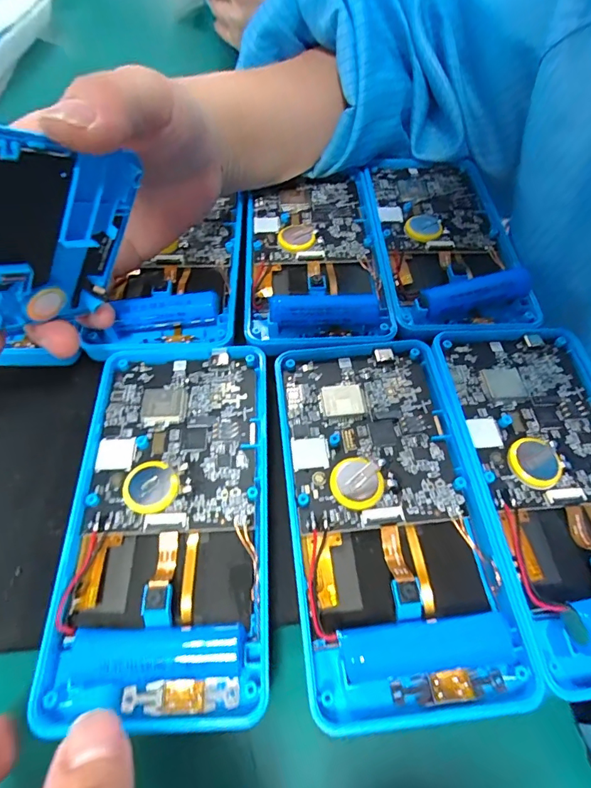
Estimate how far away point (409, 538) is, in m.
0.16
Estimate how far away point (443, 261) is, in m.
0.24
